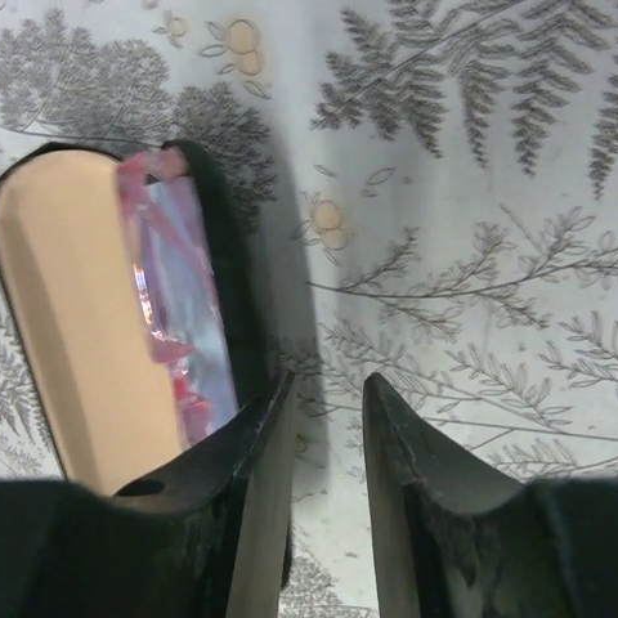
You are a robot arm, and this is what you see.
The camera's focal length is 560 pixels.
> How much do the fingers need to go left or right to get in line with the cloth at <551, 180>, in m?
0.059 m right
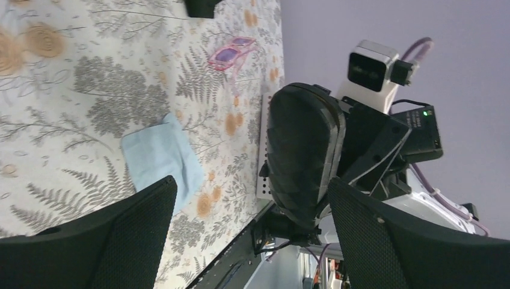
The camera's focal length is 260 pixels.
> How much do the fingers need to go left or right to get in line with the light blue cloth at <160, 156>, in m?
0.129 m left
